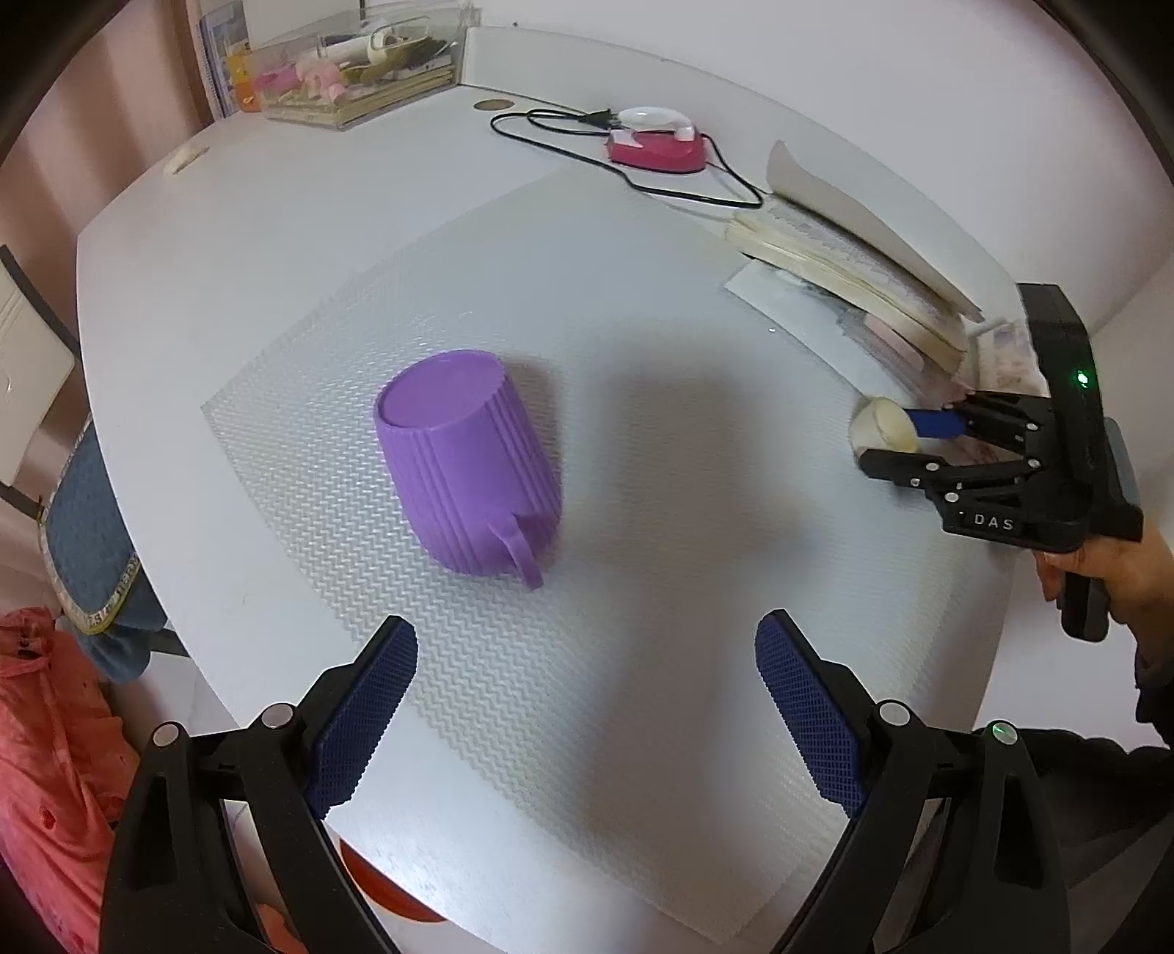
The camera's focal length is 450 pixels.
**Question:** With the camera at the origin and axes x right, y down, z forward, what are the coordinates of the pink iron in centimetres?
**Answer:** (6.8, -32.1, 30.9)

